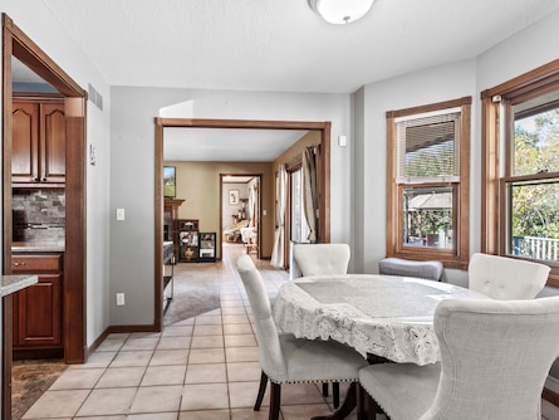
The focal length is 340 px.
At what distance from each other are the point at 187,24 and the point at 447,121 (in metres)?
2.21

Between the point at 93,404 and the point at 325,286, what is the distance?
1.59 meters

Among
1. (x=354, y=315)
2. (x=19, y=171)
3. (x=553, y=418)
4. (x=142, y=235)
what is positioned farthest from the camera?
(x=142, y=235)

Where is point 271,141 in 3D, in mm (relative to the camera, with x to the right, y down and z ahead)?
(-156, -1159, 5841)

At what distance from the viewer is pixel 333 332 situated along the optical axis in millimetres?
1566

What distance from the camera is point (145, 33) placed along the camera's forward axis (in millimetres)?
2268

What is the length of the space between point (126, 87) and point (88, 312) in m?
2.07

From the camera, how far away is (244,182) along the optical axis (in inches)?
469

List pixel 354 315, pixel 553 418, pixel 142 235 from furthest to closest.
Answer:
1. pixel 142 235
2. pixel 553 418
3. pixel 354 315

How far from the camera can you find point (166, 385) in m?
2.22

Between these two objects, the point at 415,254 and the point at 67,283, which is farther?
the point at 415,254

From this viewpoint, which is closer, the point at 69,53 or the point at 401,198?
the point at 69,53

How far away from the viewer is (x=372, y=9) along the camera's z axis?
2.14 m

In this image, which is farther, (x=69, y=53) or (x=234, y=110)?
(x=234, y=110)

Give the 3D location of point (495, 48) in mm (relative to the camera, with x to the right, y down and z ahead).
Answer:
(1565, -1184, 2717)

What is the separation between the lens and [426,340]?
1398mm

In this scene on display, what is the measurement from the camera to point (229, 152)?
268 inches

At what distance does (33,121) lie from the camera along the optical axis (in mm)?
2637

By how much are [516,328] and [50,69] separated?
259cm

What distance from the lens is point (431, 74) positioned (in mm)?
3065

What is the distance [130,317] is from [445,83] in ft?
11.4

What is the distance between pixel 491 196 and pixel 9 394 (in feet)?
10.9

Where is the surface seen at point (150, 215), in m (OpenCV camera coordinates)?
(-1.26, 0.05, 3.19)
